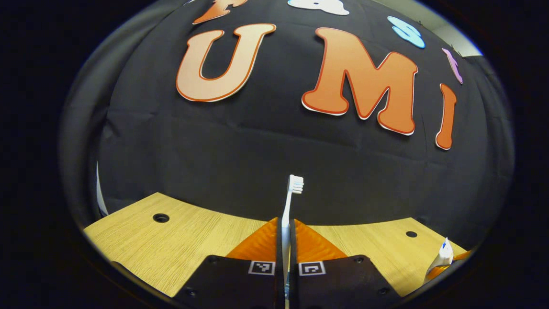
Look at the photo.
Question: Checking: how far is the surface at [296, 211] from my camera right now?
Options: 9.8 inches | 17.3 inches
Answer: 17.3 inches

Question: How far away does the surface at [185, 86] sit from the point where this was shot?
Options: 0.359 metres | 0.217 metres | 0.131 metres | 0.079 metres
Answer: 0.359 metres

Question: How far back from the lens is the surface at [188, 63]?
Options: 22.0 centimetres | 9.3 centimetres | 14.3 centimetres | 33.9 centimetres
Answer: 33.9 centimetres

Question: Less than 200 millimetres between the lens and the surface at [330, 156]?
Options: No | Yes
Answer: No

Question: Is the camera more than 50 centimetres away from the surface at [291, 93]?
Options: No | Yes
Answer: No

